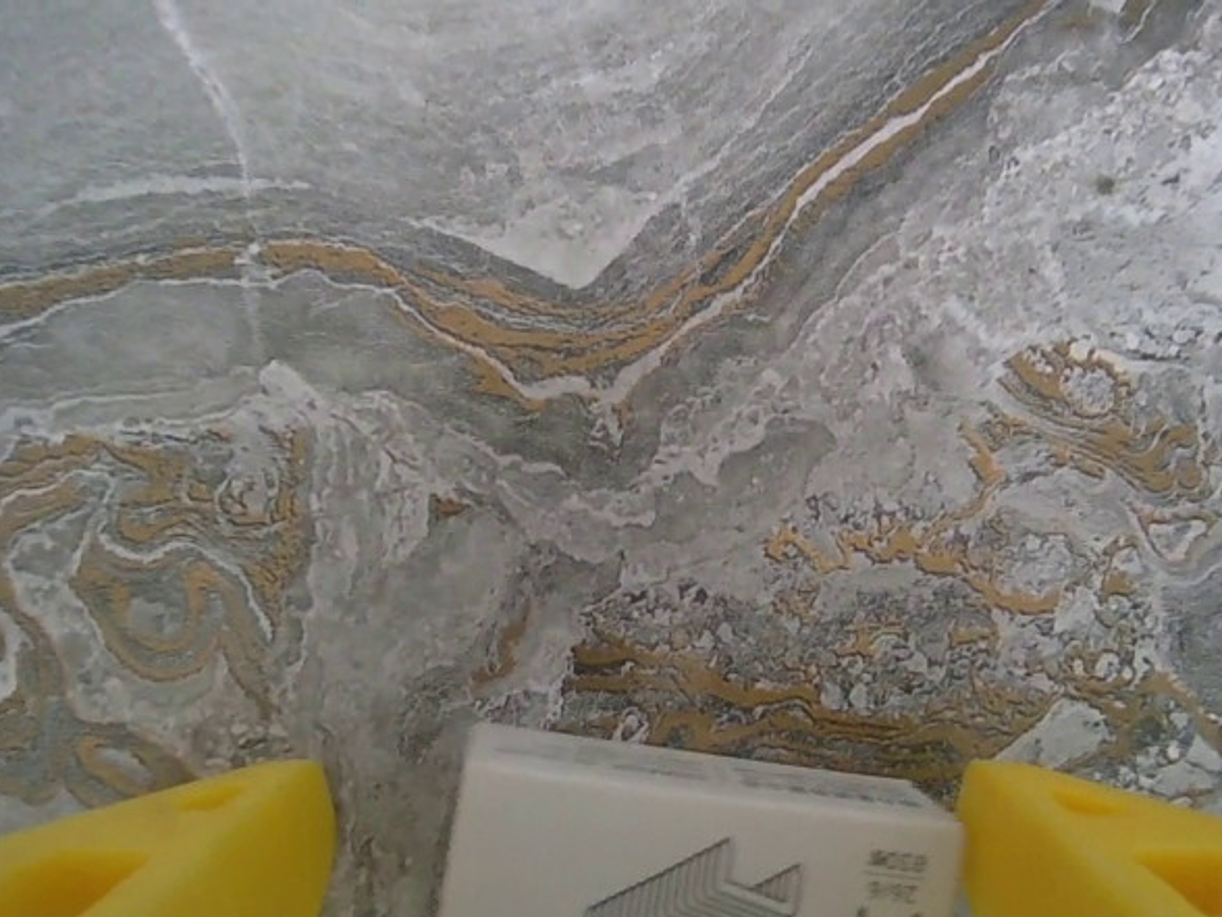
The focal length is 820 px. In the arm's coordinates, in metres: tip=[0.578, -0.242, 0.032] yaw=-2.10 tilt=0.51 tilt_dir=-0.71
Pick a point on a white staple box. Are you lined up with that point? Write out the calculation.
White staple box: pixel (695, 876)
Going straight down, the gripper lands at: (643, 807)
Gap right in the image ≈ 0.004 m
Gap up in the image ≈ -0.005 m
Image right, in the arm's axes = (cos(yaw), sin(yaw)) = (cos(-2.10), sin(-2.10)) = (-0.505, -0.863)
Image up, in the arm's axes = (-sin(yaw), cos(yaw)) = (0.863, -0.505)
Move = gap right · image right + gap up · image up = 0.004 · (-0.505, -0.863) + (-0.005) · (0.863, -0.505) = (-0.006, -0.001) m
Target = tip + move = (0.578, -0.242) + (-0.006, -0.001) = (0.572, -0.243) m
Length of the move = √((-0.006)² + (-0.001)²) = 0.006 m
Lined up (within 0.02 m)? 0.006 < 0.02, so yes
